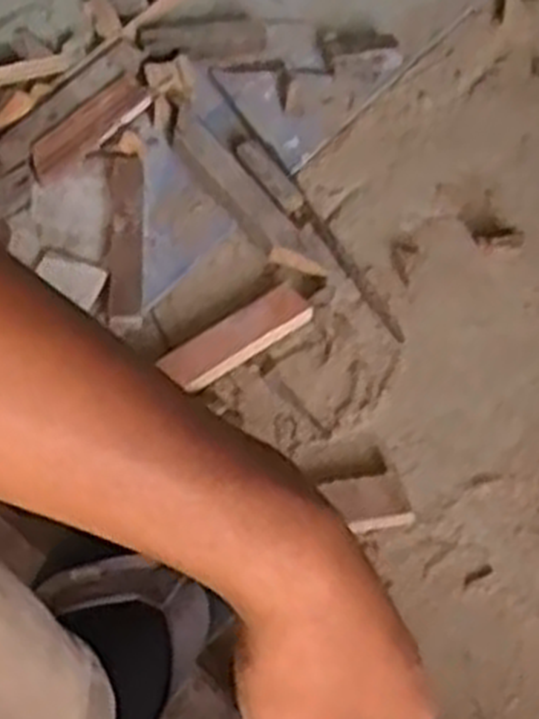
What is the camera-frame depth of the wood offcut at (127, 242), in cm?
90.3
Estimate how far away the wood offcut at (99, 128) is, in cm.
96.9
